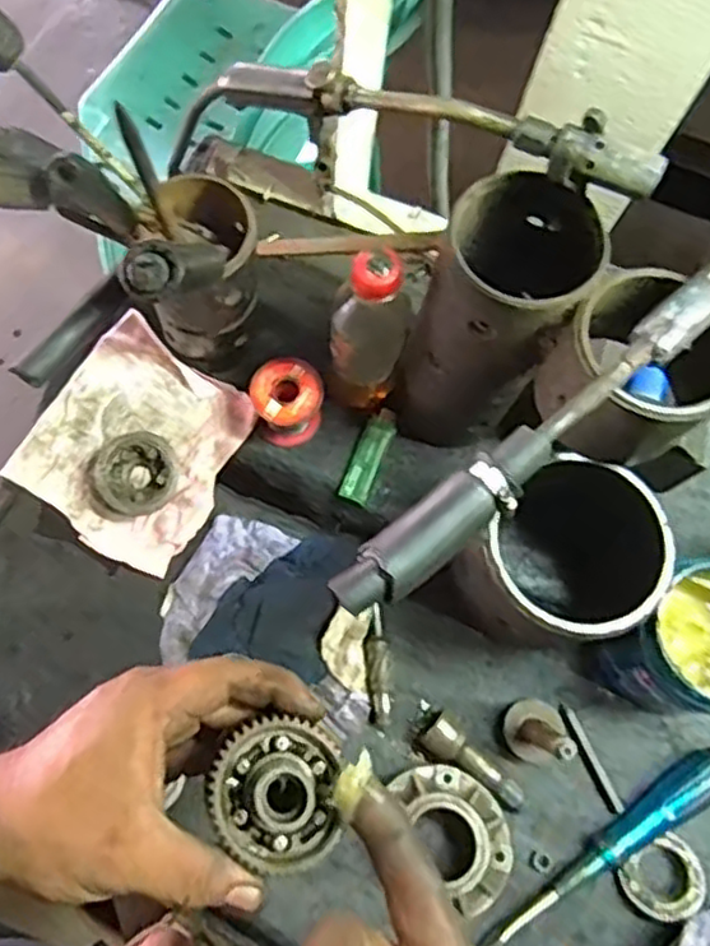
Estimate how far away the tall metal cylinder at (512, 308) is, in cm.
55.0
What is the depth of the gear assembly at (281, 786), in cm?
34.9
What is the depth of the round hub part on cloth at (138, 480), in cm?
62.7
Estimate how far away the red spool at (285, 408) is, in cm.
63.6
